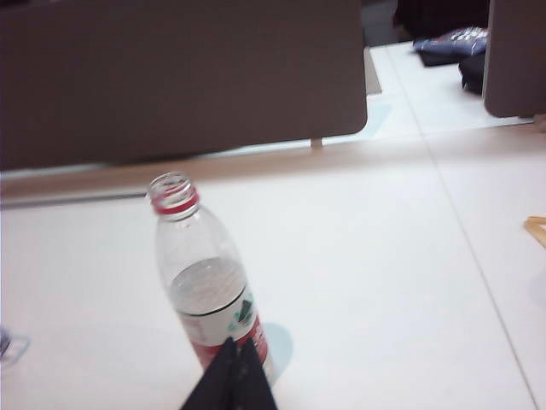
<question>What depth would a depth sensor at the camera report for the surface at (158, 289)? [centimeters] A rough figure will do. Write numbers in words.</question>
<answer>Fifty-two centimetres.</answer>
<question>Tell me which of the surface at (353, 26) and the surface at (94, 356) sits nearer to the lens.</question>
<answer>The surface at (94, 356).</answer>
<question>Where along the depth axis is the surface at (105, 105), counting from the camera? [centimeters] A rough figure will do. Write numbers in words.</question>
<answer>Seventy-seven centimetres.</answer>
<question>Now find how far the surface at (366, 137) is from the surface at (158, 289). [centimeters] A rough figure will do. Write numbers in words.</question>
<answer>Fifty centimetres.</answer>
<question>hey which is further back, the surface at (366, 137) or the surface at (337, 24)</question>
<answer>The surface at (366, 137).</answer>
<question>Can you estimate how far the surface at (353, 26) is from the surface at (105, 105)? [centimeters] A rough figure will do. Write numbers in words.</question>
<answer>Forty-nine centimetres.</answer>
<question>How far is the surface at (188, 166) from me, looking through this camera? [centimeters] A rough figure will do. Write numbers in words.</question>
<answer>Eighty-two centimetres.</answer>
